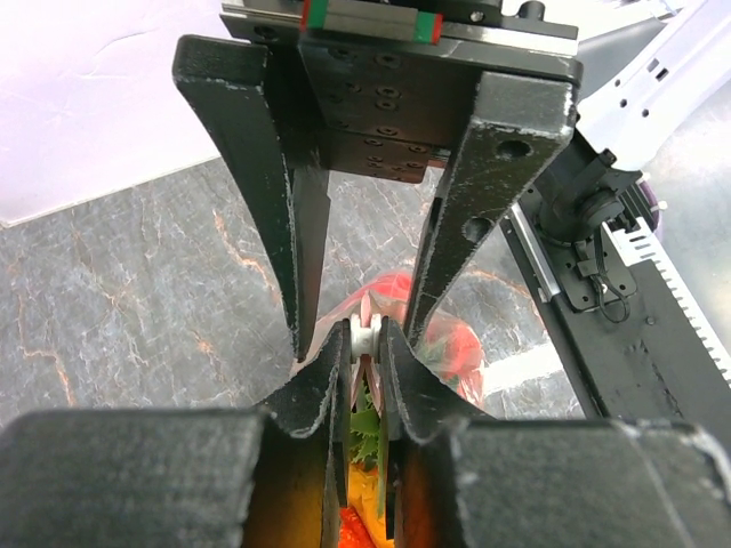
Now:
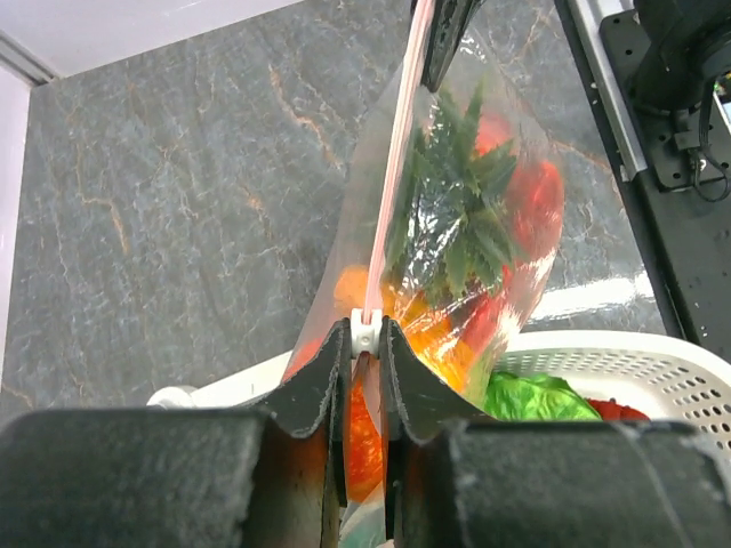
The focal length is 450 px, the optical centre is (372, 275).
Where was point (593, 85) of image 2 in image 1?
[506, 216]
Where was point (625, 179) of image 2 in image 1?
[544, 301]
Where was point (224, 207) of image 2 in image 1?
[174, 352]
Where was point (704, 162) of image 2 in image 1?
[605, 286]
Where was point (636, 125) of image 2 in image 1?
[546, 254]
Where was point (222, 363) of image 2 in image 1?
hidden
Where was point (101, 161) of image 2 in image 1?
[45, 311]
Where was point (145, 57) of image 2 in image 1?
[91, 205]
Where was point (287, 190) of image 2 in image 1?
[236, 331]
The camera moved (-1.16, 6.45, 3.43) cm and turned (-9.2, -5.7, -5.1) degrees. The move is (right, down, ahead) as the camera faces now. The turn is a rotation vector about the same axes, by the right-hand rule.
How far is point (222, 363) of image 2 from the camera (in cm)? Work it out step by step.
In image 1: hidden, so can't triangulate
Depth ≈ 46.4 cm
